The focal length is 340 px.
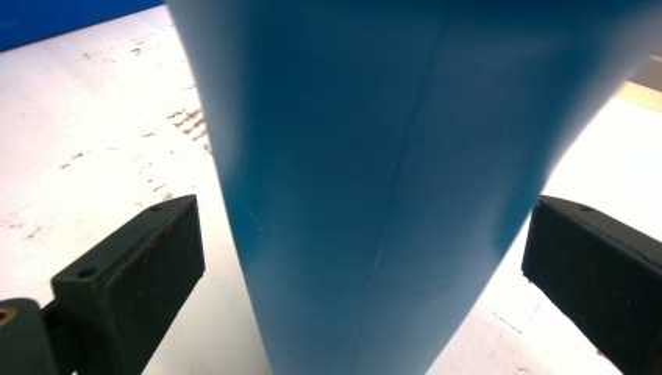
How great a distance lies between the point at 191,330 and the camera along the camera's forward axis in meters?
0.151

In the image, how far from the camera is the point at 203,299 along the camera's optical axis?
6.31 inches

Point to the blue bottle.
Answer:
(391, 180)

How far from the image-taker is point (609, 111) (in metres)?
0.278

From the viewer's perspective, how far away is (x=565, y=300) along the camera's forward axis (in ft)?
0.257

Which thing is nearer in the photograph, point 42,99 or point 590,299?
point 590,299

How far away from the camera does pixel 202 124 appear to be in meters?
0.247

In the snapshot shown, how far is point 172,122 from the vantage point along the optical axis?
24.7 cm

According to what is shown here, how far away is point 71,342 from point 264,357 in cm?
10.2

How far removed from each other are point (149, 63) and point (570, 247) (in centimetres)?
33.6

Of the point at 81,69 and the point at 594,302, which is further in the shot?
the point at 81,69

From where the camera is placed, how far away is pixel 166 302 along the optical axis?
0.074 meters

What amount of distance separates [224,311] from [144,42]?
292 mm

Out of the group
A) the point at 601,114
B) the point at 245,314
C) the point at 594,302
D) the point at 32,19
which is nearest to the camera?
the point at 594,302

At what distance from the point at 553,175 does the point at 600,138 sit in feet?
0.225

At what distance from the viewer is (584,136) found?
0.834 ft

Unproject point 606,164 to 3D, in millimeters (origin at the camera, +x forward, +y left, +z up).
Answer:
(234, -192, 15)

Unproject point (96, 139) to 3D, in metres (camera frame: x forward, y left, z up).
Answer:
(0.232, 0.161, 0.032)
